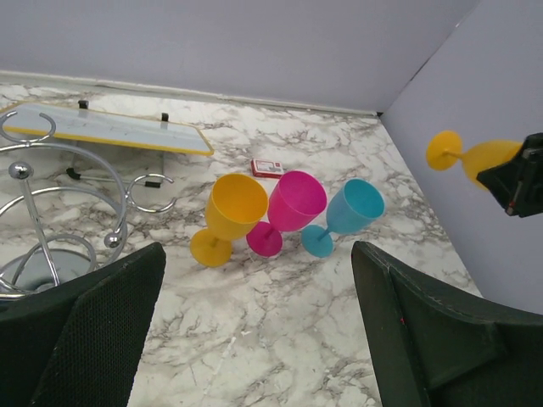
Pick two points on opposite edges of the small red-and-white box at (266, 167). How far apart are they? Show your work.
True size ~ 7.3 cm
Edge pixels: (251, 167), (283, 169)
Apparent size = sqrt((283 - 251)**2 + (169 - 167)**2) = 32 px
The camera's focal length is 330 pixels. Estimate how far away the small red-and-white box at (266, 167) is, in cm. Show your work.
Depth = focal length * true size / apparent size = 330 * 7.3 / 32 = 75.3 cm
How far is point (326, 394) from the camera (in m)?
0.53
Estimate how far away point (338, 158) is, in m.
0.87
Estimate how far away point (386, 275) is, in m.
0.11
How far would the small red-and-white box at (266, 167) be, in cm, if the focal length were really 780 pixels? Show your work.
Depth = focal length * true size / apparent size = 780 * 7.3 / 32 = 177.9 cm
